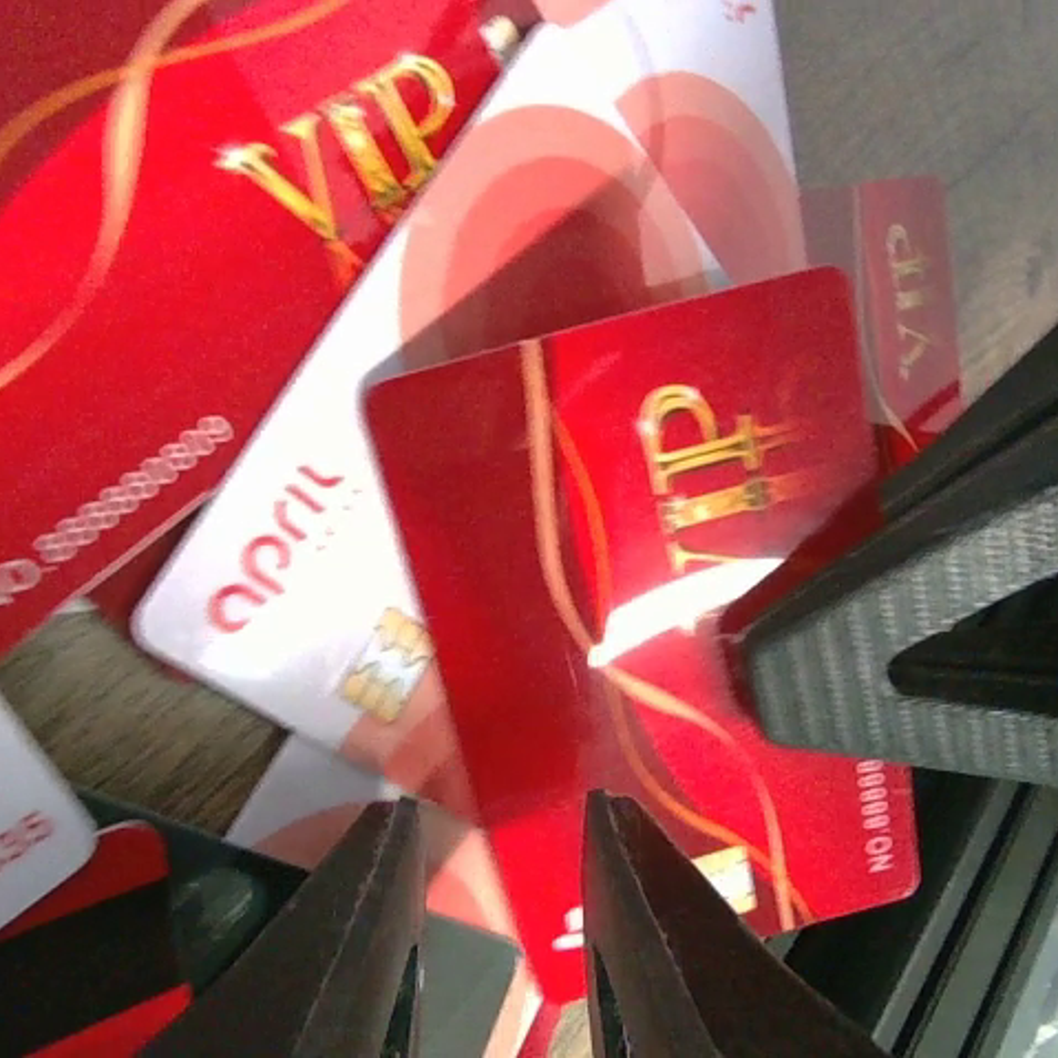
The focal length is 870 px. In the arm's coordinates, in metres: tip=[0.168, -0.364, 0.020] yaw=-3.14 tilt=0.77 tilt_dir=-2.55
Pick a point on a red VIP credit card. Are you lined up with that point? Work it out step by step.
Red VIP credit card: at (120, 206)
Where the gripper would land if lowered vertically: (453, 825)
Gap right in the picture ≈ -0.036 m
Gap up in the picture ≈ 0.065 m
Picture right, in the arm's axes = (cos(yaw), sin(yaw)) = (cos(-3.14), sin(-3.14)) = (-1.000, -0.002)
Picture up, in the arm's axes = (-sin(yaw), cos(yaw)) = (0.002, -1.000)
Move = gap right × picture right + gap up × picture up = -0.036 × (-1.000, -0.002) + 0.065 × (0.002, -1.000) = (0.036, -0.065) m
New position = tip + move = (0.168, -0.364) + (0.036, -0.065) = (0.204, -0.429) m
Distance to move = √(0.036² + (-0.065)²) = 0.074 m
Lined up (within 0.02 m)? 0.074 ≥ 0.02, so no
